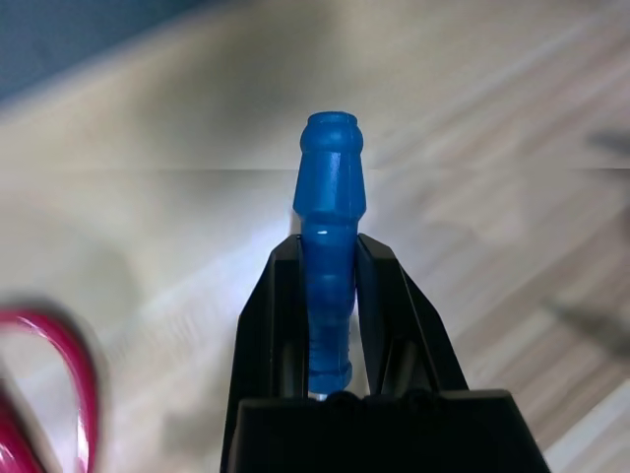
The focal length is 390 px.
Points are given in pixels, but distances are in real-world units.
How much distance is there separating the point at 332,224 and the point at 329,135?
28 mm

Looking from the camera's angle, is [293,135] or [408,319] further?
[293,135]

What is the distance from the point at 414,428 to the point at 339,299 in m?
0.068

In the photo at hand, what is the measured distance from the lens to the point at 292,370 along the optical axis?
0.268 feet

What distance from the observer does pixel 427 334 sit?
8.8cm

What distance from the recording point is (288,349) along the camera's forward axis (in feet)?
0.272

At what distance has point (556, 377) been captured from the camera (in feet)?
0.492

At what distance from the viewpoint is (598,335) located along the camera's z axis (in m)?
0.154

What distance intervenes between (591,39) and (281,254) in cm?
18.0

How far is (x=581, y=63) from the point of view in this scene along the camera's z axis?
0.578 feet

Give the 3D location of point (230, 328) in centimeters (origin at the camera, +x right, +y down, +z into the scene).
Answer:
(-3.3, 3.5, 15.0)

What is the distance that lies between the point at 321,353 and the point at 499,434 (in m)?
0.074

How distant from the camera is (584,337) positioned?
153 mm

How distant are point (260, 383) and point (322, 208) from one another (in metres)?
0.064

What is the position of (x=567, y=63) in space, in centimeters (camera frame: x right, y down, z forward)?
(11.5, -8.0, 17.6)

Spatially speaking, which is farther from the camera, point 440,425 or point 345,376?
point 345,376

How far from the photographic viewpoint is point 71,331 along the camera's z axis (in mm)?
149

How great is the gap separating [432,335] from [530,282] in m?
0.092

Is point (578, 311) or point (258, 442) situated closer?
point (258, 442)

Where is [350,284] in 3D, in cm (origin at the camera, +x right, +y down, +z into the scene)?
(1.2, 1.5, 13.0)

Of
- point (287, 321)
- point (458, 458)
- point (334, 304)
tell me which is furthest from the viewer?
point (334, 304)

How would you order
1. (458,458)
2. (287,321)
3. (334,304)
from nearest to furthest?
(458,458)
(287,321)
(334,304)

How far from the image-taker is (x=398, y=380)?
9.0 centimetres
